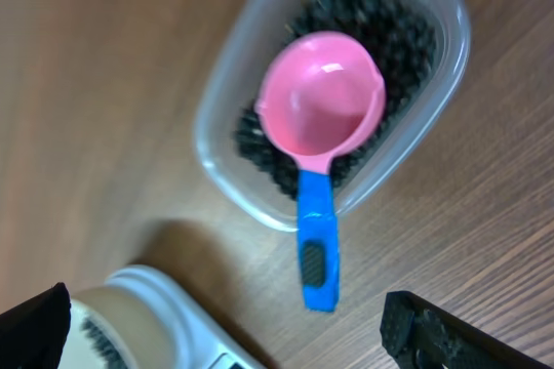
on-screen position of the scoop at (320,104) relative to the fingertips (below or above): Above
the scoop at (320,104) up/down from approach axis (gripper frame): Up by 2.7 cm
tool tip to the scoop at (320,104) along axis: 15.8 cm
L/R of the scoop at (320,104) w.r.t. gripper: Right
